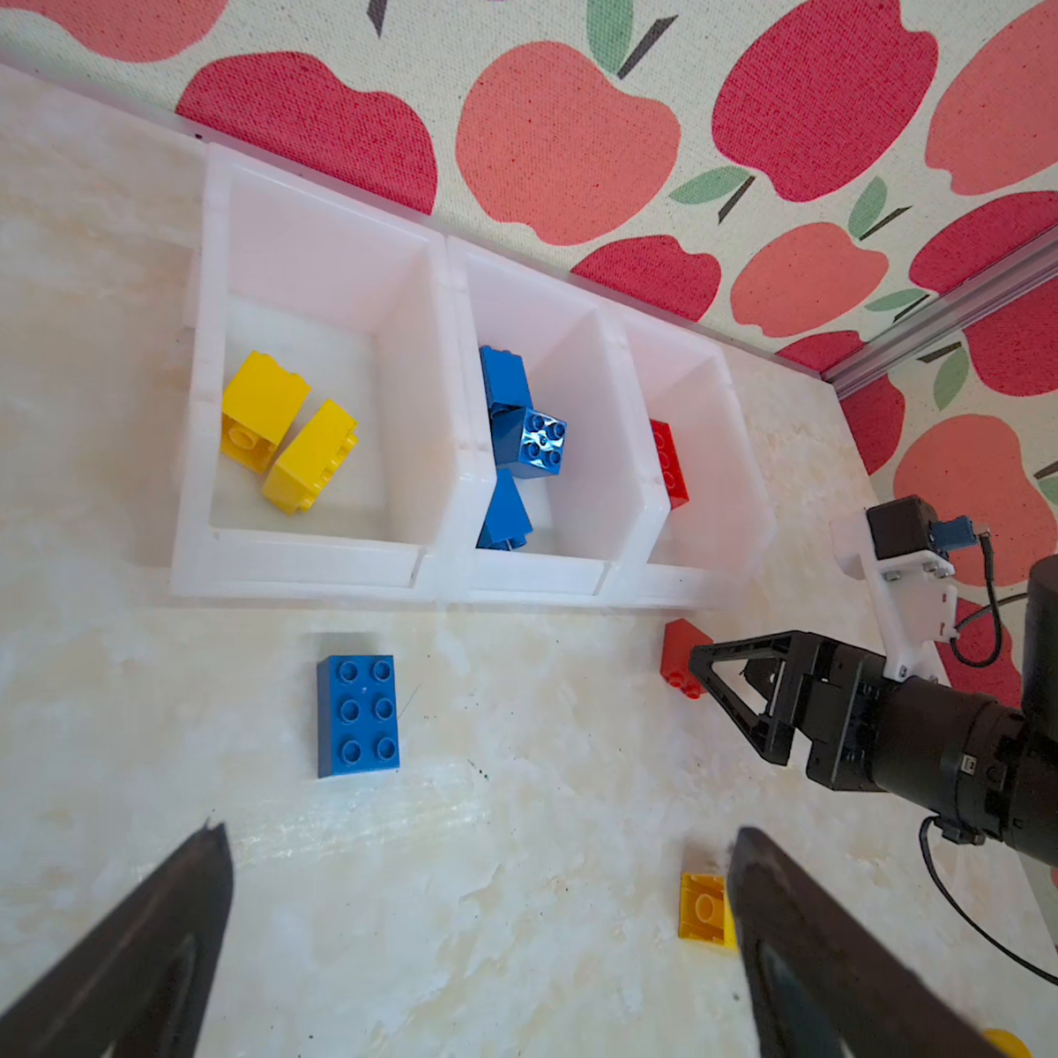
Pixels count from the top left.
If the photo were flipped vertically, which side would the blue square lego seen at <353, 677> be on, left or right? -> Left.
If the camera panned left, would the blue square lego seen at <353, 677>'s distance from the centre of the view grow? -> No.
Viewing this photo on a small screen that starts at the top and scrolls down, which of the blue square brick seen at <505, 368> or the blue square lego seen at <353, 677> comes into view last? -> The blue square lego.
